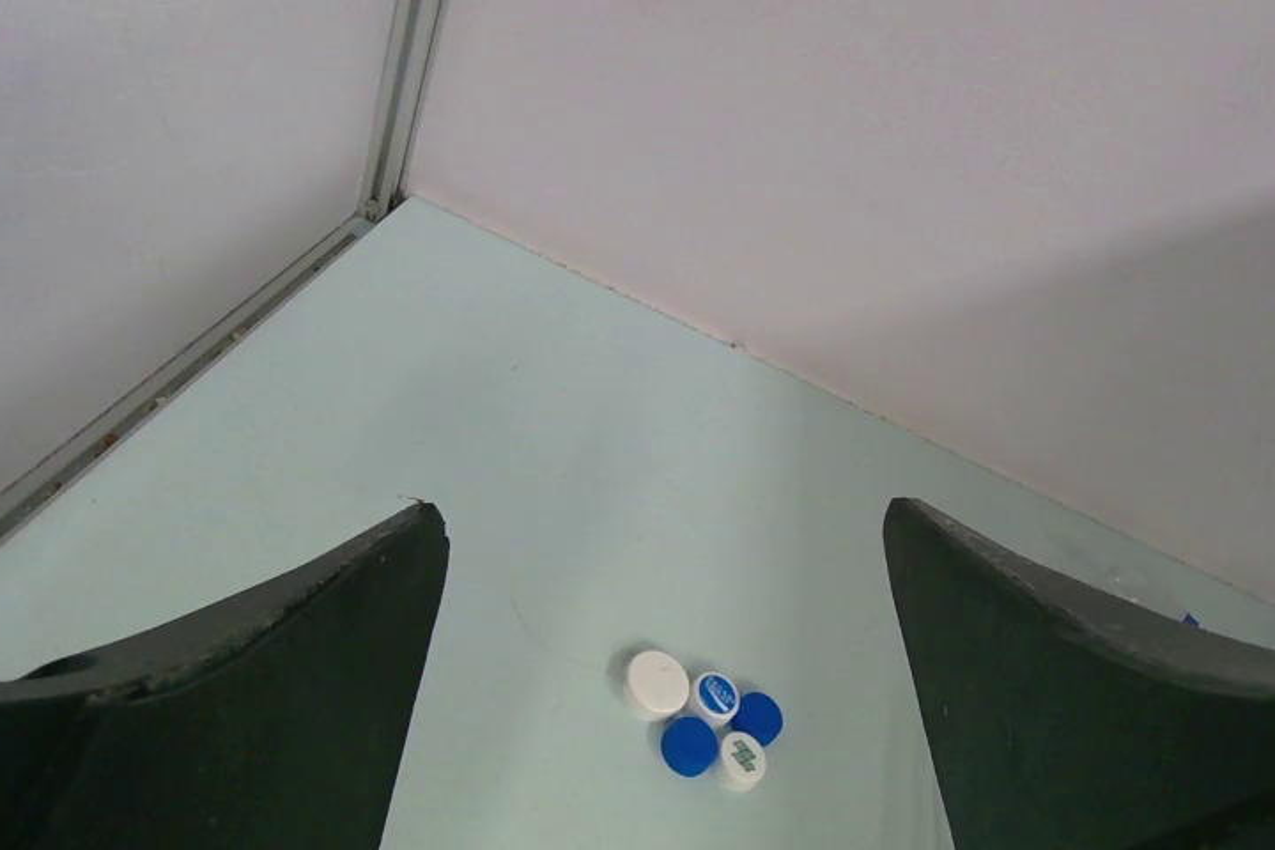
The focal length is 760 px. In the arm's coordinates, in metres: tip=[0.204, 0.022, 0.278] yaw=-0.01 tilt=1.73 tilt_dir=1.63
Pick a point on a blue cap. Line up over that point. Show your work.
Blue cap: at (689, 739)
Where the gripper would land: below the image
Offset right in the image: about 0.128 m
Offset up in the image: about 0.106 m
Image right, in the arm's axes = (cos(yaw), sin(yaw)) = (cos(-0.01), sin(-0.01)) = (1.000, -0.010)
Image up, in the arm's axes = (-sin(yaw), cos(yaw)) = (0.010, 1.000)
Move = offset right * image right + offset up * image up = 0.128 * (1.000, -0.010) + 0.106 * (0.010, 1.000) = (0.129, 0.105) m
New position = tip + move = (0.204, 0.022) + (0.129, 0.105) = (0.333, 0.127) m
Distance to move = sqrt(0.129^2 + 0.105^2) = 0.166 m
Lined up before moving (within 0.02 m)? 0.166 >= 0.02, so no
